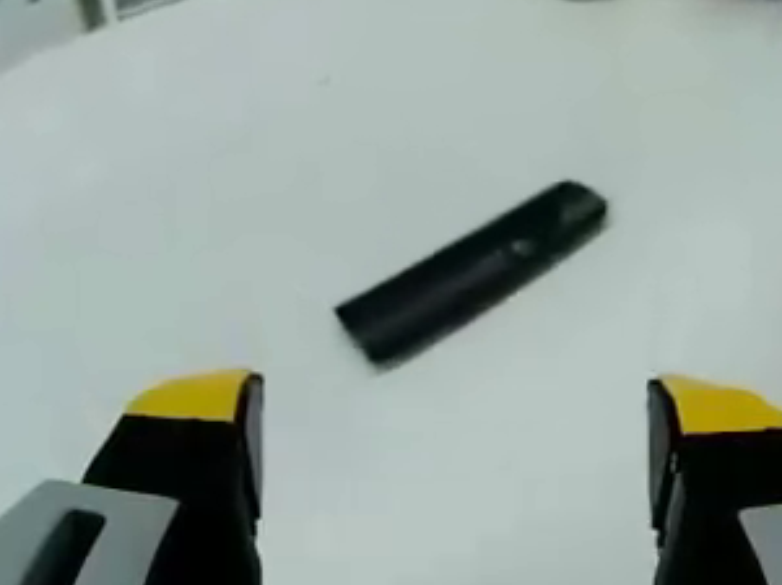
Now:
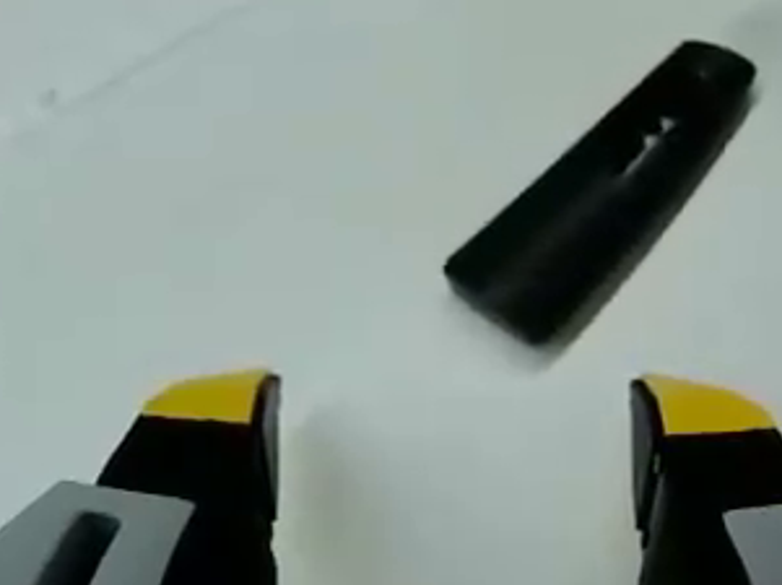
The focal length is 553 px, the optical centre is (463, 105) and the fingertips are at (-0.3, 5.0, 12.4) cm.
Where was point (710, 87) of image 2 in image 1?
[565, 225]
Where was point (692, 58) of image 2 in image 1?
[565, 197]
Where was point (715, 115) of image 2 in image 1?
[563, 243]
